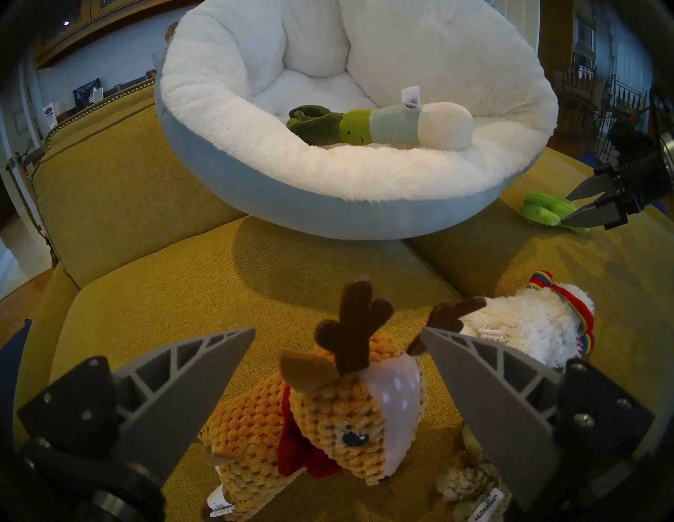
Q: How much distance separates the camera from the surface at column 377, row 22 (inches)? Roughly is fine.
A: About 11 inches.
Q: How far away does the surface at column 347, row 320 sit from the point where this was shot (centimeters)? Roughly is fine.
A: 9 centimeters, roughly.
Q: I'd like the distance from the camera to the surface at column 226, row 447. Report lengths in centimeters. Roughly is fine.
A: Estimated at 12 centimeters.
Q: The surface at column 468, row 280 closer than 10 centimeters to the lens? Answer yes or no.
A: no
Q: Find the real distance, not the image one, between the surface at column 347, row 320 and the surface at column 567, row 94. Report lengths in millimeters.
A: About 3521 millimeters.
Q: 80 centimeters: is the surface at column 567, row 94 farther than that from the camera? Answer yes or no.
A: yes
